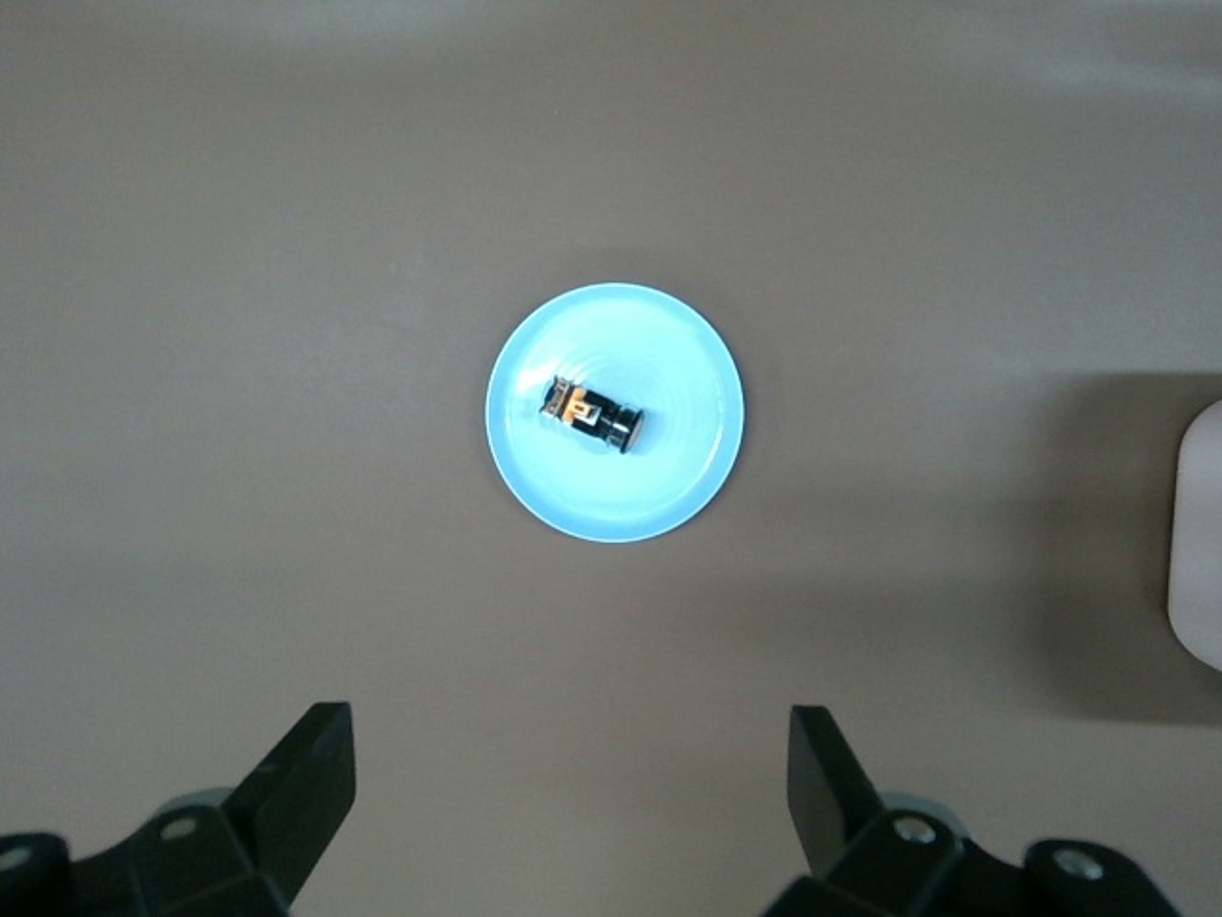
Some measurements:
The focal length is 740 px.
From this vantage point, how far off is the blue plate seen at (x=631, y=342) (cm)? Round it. 54 cm.
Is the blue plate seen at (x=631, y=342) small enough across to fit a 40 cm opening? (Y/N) Y.
